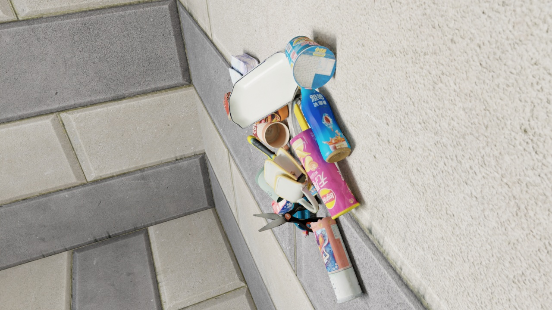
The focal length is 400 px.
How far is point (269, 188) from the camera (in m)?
1.201
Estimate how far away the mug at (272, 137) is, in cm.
128.0
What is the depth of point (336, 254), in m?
1.004
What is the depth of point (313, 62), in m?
0.827
